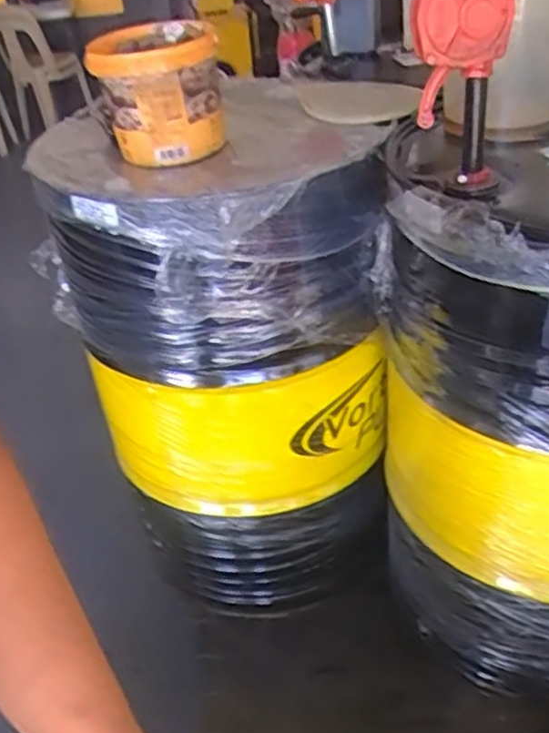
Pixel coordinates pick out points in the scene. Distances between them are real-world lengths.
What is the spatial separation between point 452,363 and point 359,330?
0.23 m

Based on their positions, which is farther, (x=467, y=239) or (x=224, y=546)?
(x=224, y=546)

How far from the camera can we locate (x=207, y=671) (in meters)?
1.28

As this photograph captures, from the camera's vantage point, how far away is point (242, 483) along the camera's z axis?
116.6 cm

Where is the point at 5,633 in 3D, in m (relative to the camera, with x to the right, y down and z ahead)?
(-0.149, 0.147, 0.386)

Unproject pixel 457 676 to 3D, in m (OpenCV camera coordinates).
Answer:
(0.311, 0.525, 1.173)

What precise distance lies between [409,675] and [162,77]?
1.03 meters

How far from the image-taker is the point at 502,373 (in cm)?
82.9

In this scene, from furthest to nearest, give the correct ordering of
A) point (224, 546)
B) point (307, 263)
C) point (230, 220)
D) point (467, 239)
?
point (224, 546), point (307, 263), point (230, 220), point (467, 239)

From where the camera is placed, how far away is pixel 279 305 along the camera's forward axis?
984mm

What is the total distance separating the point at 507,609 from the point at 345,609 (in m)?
0.38

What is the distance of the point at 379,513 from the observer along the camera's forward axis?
1.33m

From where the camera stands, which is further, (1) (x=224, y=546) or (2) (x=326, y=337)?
(1) (x=224, y=546)

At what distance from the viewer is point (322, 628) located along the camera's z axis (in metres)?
1.31

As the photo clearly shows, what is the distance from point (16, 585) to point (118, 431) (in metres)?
0.84

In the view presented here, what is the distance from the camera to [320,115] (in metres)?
1.11

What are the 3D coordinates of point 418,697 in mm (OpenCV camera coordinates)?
(243, 559, 1166)

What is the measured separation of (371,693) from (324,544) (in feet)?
0.86

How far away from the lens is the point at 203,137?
1.00 metres

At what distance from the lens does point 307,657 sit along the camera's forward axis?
1.27m

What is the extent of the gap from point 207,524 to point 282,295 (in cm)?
48.3

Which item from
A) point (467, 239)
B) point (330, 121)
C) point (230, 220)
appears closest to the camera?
point (467, 239)

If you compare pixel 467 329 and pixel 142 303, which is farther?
pixel 142 303
